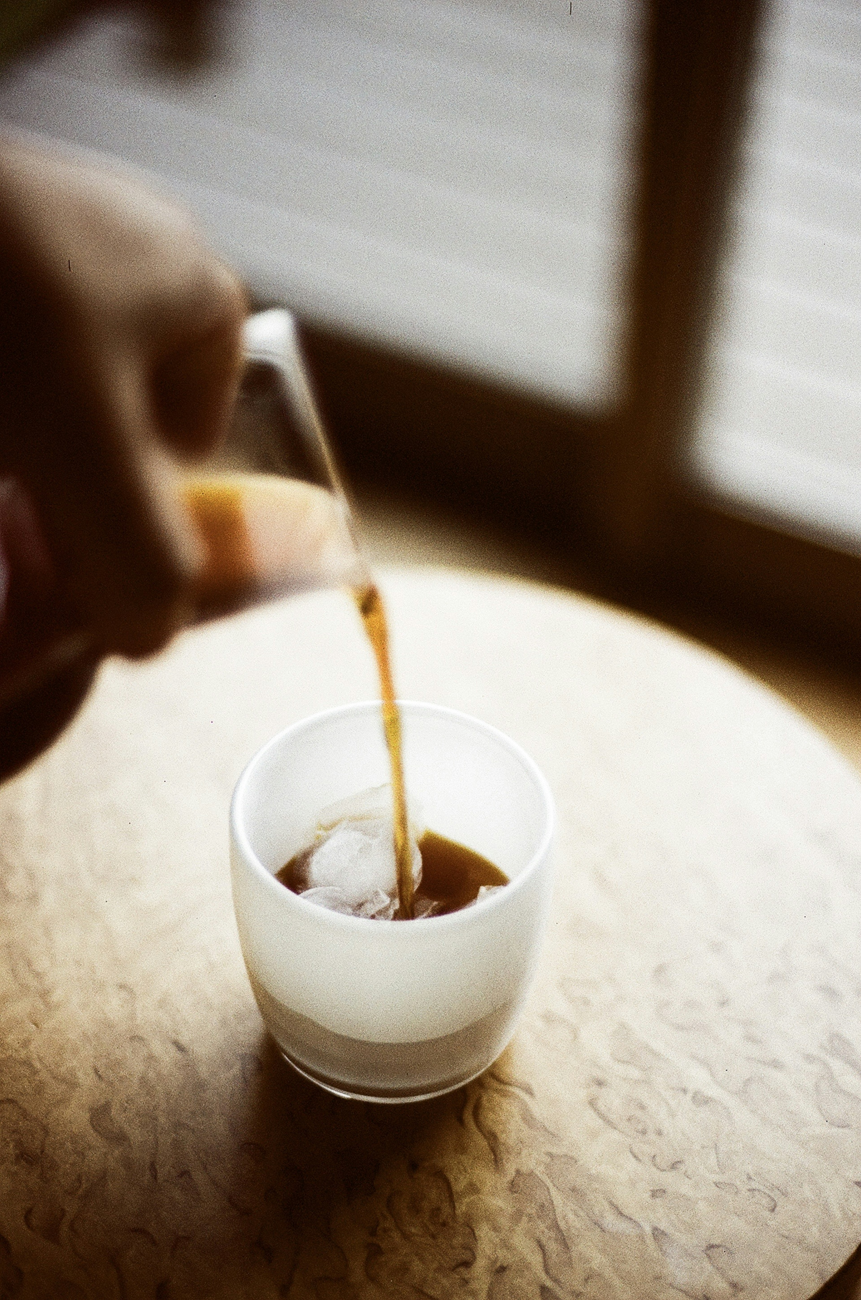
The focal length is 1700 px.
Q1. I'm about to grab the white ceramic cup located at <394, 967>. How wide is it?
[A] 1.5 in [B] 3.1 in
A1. [B]

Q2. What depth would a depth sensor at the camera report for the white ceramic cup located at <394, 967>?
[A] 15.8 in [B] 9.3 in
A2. [A]

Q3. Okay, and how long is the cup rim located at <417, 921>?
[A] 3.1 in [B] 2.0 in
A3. [A]

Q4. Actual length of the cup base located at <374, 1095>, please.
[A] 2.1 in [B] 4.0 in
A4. [A]

